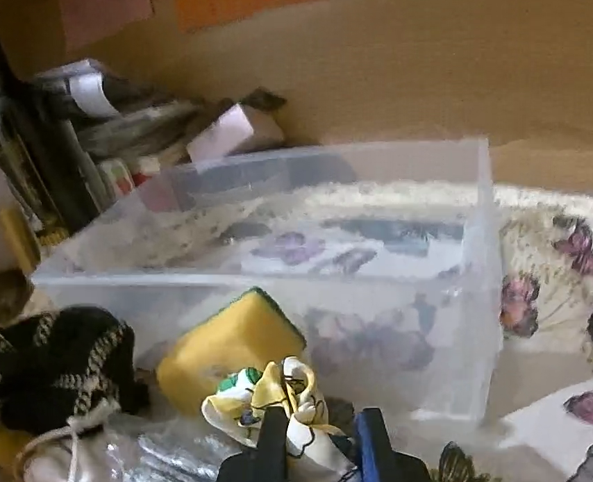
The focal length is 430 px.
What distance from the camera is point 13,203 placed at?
0.405 meters

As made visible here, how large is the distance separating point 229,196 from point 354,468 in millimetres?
290

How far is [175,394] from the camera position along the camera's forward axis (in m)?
0.174

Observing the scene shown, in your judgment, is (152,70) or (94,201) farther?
(152,70)

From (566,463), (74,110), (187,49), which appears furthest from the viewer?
(187,49)

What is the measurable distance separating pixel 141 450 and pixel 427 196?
0.942ft

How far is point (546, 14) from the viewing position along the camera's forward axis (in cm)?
29.9

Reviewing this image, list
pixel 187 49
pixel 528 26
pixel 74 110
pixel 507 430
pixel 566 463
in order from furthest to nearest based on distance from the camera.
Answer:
1. pixel 187 49
2. pixel 74 110
3. pixel 528 26
4. pixel 507 430
5. pixel 566 463

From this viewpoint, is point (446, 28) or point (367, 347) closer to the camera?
point (367, 347)

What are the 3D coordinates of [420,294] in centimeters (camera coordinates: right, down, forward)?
(4.2, 1.8, 14.0)

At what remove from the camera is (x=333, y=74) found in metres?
0.401

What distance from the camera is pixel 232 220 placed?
0.377 metres

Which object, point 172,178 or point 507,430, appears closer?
point 507,430

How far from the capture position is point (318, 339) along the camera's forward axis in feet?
0.563

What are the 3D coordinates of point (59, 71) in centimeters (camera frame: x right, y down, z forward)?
(-22.3, -17.0, 34.1)

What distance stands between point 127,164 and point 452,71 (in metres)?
0.315

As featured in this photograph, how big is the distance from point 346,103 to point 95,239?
0.265 m

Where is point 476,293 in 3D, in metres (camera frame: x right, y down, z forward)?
(0.059, 0.016, 0.131)

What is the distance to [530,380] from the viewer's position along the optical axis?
0.173 metres

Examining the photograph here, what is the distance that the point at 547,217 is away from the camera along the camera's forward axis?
0.282m

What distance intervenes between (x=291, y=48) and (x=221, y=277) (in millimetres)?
311

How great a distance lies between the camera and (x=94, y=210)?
1.296 ft

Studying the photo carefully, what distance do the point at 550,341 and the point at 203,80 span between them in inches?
16.38
